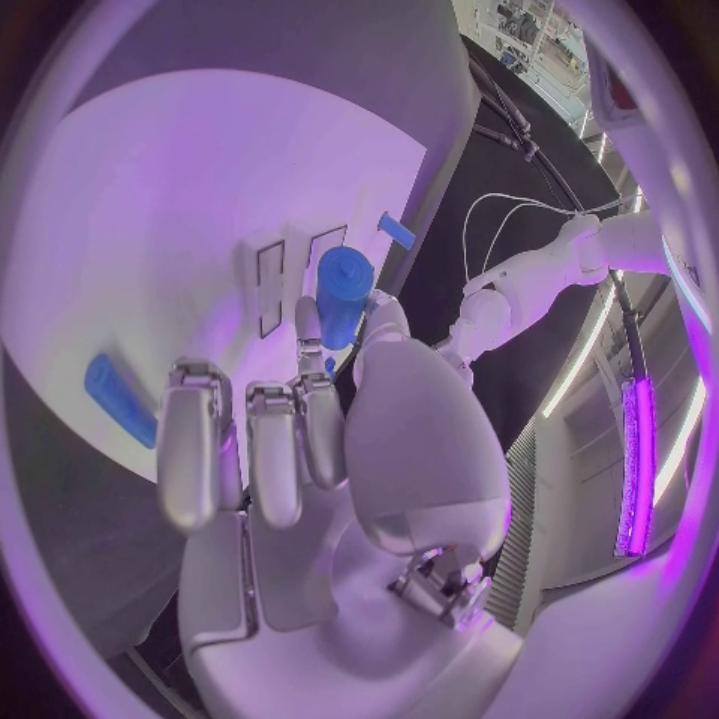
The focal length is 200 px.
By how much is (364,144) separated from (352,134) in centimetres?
2.0

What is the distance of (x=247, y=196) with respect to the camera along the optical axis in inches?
3.00

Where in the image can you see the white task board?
[167,196]

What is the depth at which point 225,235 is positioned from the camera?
0.254ft

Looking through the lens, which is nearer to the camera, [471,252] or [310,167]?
[310,167]

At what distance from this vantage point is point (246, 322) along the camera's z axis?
0.401 feet

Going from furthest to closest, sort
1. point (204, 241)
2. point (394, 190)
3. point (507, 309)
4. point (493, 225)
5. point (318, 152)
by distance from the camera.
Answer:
point (493, 225)
point (507, 309)
point (394, 190)
point (318, 152)
point (204, 241)

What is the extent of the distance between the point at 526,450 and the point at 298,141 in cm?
191.3

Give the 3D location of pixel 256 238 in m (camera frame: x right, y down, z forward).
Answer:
(-0.051, -0.051, 0.095)

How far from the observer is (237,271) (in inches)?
3.73

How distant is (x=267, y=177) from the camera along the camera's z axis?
7.9cm

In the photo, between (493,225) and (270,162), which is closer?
(270,162)

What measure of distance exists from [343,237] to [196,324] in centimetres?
10.8

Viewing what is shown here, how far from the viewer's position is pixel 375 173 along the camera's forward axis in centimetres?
15.5

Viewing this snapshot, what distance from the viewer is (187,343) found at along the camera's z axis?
0.282 feet

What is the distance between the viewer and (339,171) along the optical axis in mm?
118

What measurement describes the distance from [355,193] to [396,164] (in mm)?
75

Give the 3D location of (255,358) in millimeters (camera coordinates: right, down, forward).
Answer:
(-77, 0, 151)
